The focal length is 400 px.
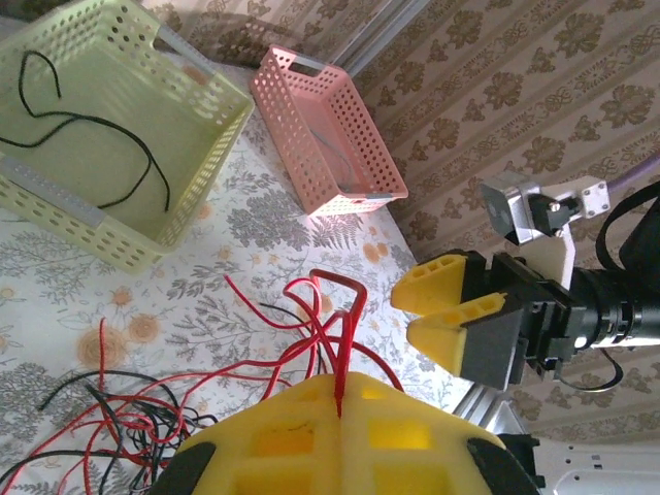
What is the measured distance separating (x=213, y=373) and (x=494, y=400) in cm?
60.1

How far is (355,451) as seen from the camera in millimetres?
61

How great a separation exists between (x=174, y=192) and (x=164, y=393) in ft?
0.778

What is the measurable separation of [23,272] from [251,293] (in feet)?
0.768

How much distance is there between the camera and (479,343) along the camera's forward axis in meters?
0.238

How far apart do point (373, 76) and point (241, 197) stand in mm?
489

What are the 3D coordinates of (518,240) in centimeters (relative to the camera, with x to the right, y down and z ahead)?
(11.8, -0.5, 25.6)

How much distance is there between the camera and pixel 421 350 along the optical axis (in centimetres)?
25.4

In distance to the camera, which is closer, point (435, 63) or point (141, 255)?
point (141, 255)

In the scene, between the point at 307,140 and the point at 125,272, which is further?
the point at 307,140

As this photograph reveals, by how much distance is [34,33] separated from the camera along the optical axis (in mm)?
375

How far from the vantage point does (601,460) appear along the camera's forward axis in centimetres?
45.0

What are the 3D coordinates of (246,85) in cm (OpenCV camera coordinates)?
(-15.3, -28.8, 70.6)

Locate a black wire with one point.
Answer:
(100, 121)

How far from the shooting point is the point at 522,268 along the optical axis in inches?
10.83

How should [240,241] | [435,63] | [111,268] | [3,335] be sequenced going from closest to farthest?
[3,335] → [111,268] → [240,241] → [435,63]

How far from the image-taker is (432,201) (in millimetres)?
853

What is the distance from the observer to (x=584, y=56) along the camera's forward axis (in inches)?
25.65
